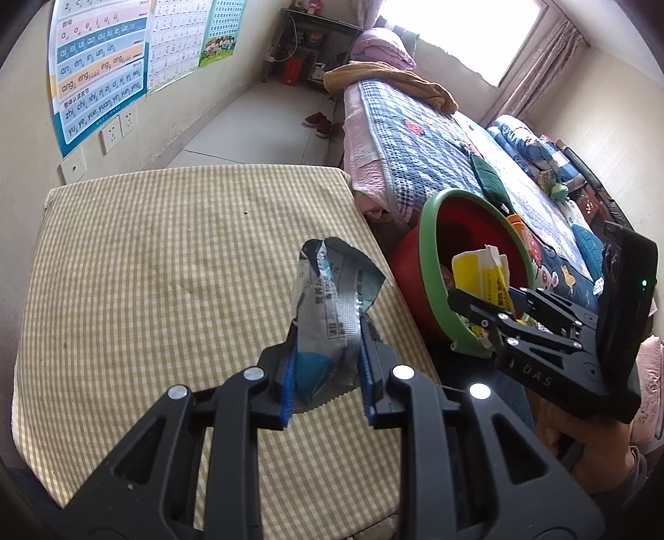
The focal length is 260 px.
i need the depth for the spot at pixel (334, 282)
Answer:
11.2 centimetres.
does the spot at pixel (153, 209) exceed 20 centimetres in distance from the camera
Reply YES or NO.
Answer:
YES.
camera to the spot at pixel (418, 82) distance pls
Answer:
109.0 centimetres.
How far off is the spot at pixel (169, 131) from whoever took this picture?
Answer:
82.9 centimetres.
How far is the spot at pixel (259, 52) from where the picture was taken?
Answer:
141.6 centimetres.
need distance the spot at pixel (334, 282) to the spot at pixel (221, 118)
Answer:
157.7 centimetres.
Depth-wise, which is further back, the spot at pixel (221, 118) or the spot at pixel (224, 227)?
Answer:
The spot at pixel (221, 118).
